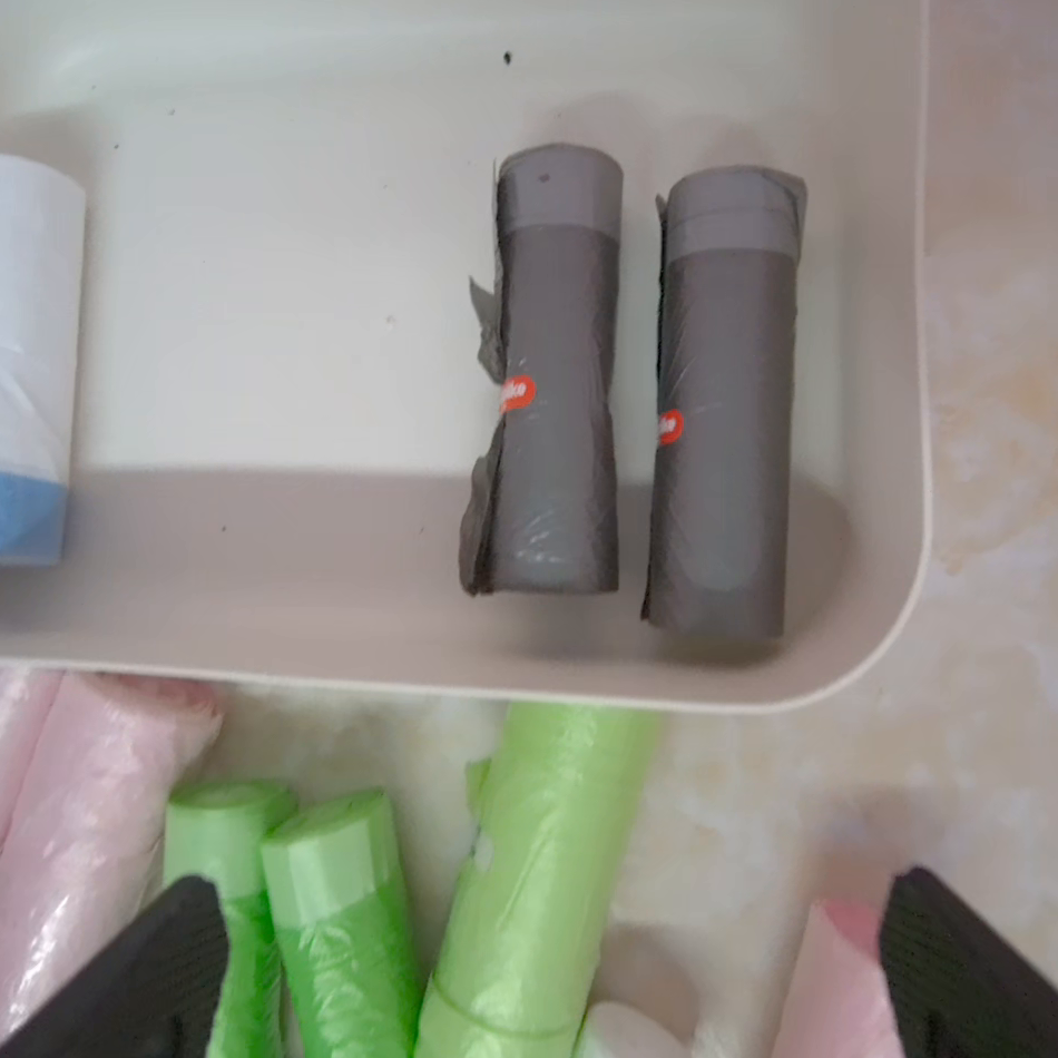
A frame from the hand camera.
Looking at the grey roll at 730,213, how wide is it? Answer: 43 mm
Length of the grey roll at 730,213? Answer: 147 mm
